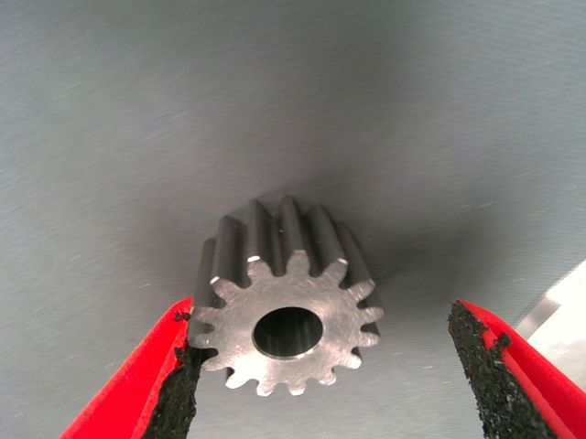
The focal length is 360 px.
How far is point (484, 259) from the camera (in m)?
0.10
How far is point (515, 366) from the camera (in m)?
0.07
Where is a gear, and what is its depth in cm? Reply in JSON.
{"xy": [316, 311], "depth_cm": 7.2}
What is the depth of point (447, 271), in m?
0.10
